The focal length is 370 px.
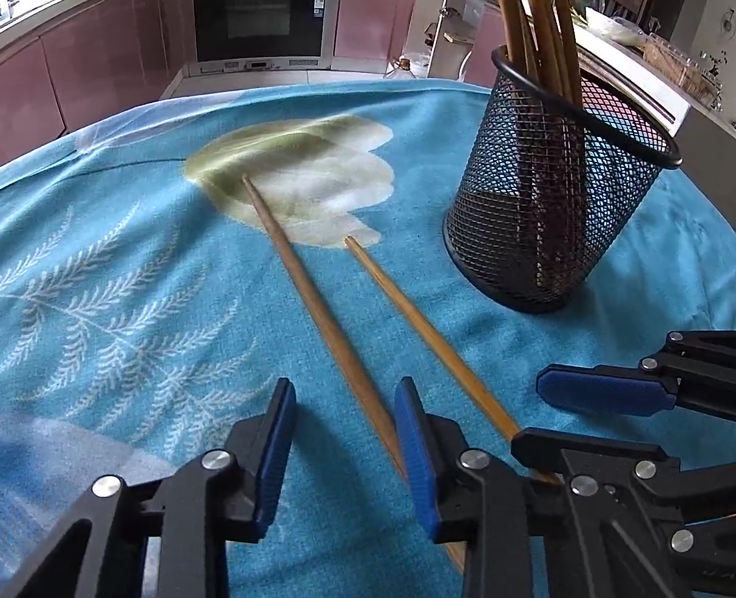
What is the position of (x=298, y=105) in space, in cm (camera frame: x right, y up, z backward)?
(-4.6, 13.5, -23.2)

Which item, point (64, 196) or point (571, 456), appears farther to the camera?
point (64, 196)

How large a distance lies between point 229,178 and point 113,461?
0.15m

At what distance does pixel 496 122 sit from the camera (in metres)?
0.13

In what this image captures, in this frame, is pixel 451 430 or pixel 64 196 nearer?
pixel 451 430

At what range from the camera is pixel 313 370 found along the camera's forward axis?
0.13 metres

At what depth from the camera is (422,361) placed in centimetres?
14.3

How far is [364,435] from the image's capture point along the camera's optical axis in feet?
0.40

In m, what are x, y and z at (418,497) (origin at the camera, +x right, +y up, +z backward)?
(0.013, -0.047, -0.079)

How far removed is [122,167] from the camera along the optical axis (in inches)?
7.08

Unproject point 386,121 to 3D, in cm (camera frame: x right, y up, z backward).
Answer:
(1.4, 12.4, -24.2)

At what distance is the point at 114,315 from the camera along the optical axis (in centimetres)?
13.0

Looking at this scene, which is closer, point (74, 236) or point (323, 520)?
point (323, 520)

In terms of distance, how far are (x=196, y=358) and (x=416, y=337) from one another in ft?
0.28

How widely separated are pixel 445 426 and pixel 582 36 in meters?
0.85

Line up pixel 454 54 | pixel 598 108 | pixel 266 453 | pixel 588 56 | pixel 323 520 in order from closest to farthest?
pixel 266 453 < pixel 323 520 < pixel 598 108 < pixel 588 56 < pixel 454 54

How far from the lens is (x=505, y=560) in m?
0.05

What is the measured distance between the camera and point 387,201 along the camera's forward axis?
19.4 centimetres

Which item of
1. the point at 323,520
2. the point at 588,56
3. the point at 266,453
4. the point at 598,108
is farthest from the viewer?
the point at 588,56

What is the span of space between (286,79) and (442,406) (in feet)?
7.16

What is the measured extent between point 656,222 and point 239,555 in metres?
0.36

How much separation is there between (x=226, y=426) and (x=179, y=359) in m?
0.03

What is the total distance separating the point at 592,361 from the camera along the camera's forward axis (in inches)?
6.08
